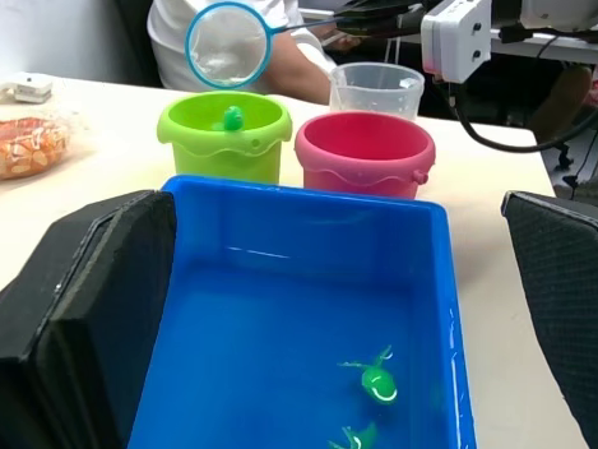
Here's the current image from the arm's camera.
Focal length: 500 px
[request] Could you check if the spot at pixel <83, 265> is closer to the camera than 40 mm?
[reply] nope
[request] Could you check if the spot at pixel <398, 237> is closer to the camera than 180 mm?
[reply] nope
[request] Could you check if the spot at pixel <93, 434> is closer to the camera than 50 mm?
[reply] nope
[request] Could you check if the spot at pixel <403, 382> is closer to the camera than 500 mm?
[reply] yep
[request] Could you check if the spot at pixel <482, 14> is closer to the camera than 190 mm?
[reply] nope
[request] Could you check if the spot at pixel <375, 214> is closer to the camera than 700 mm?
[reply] yep
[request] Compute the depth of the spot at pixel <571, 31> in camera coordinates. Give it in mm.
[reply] 332 mm
